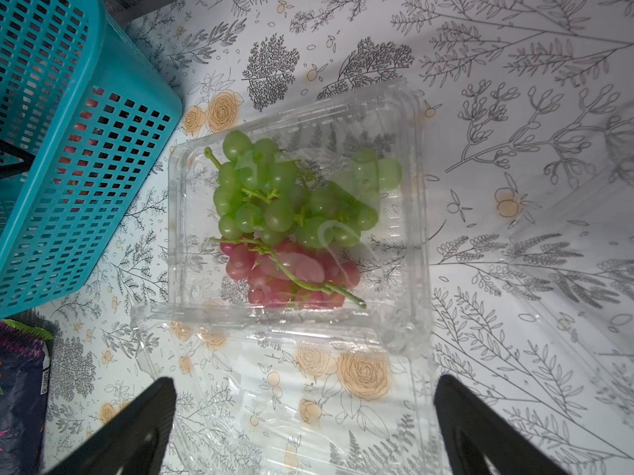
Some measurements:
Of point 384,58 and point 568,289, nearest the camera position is point 568,289.
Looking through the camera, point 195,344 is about 262mm away.
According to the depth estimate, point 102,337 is 321mm from the camera.
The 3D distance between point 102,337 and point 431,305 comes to 383mm.
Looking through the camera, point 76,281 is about 320mm away.
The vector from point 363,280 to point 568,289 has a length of 115mm.
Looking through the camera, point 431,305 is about 184mm away.
